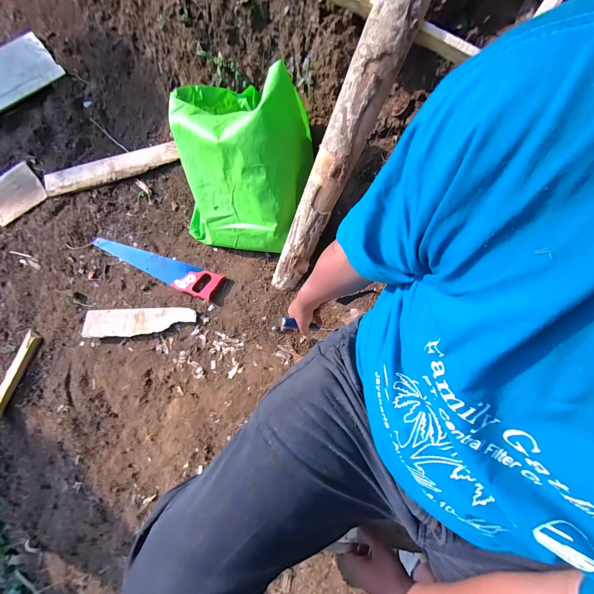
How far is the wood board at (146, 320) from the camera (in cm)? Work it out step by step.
Edge pixels: (83, 323), (196, 320)
Real size ≈ 34.2 cm
Size in pixels = sqrt((196 - 83)^2 + (323 - 320)^2) = 113 px
Focal length ≈ 270 px
Distance from the camera = focal length * real size / size in pixels = 270 * 34.2 / 113 = 81.7 cm
